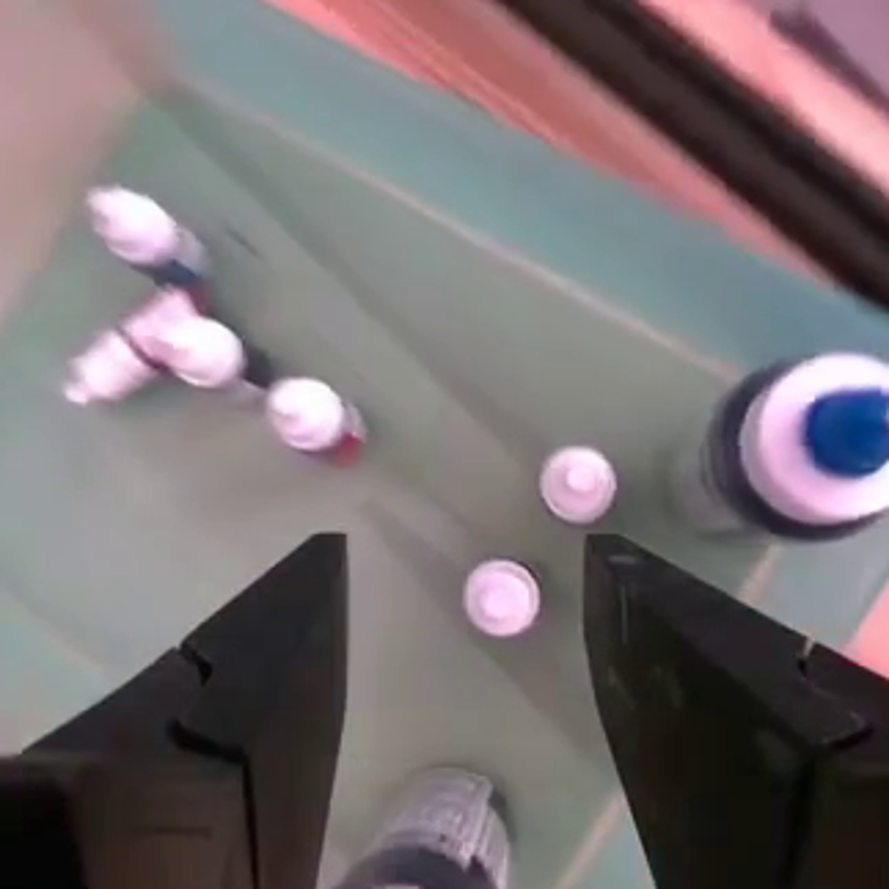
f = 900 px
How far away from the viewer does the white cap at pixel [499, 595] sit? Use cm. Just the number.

20.8

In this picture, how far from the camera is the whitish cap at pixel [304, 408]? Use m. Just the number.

0.223

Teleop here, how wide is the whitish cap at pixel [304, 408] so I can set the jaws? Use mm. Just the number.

19

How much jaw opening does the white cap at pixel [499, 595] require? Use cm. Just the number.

1.8

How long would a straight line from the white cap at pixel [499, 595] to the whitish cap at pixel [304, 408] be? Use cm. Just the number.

6.6

